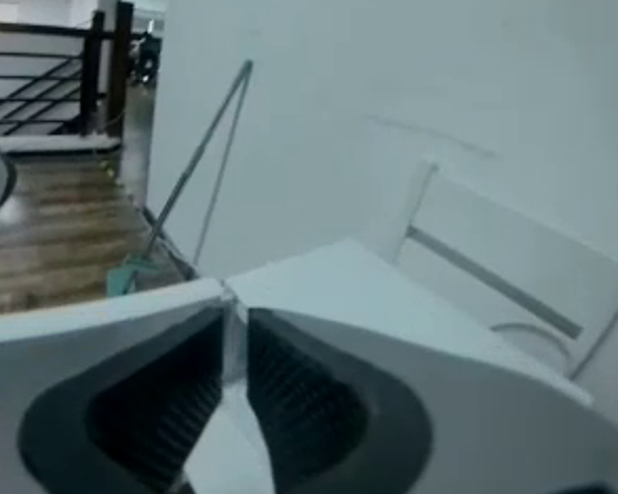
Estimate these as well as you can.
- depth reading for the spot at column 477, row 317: 0.518 m
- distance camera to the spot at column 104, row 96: 2.066 m
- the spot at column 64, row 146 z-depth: 1.839 m
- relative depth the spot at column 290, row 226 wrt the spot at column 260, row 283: 0.379 m
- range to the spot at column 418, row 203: 0.556 m
